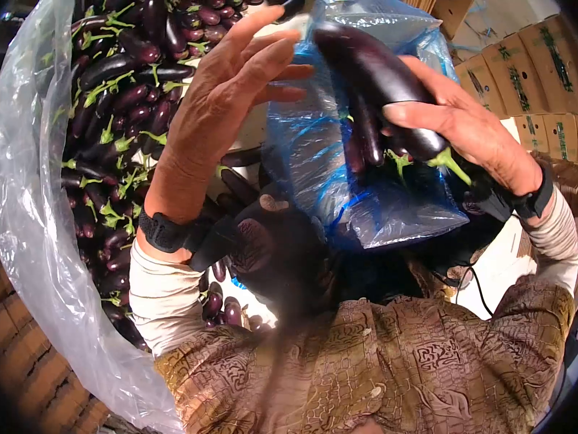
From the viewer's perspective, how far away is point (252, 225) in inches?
8.78

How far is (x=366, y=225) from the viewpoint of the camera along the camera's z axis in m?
0.290

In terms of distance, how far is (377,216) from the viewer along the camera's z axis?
1.032 feet

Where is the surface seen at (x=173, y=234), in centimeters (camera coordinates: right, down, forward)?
(-10.3, 1.7, 17.9)

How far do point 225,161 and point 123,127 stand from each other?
0.354m

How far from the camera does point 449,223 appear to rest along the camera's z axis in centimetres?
25.9

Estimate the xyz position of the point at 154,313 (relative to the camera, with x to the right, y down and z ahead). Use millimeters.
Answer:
(-151, 112, 201)

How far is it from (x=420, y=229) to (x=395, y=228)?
3.9 centimetres

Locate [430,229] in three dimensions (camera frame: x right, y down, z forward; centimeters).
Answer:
(19.5, 1.9, 26.0)

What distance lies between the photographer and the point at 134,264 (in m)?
0.192

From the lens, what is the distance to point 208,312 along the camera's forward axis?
750mm

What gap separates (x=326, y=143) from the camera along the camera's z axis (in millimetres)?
316

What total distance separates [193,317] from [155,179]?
0.173 m

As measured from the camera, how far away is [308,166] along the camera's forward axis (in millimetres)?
325

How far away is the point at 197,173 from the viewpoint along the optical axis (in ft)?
0.551

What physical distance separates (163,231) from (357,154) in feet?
1.244
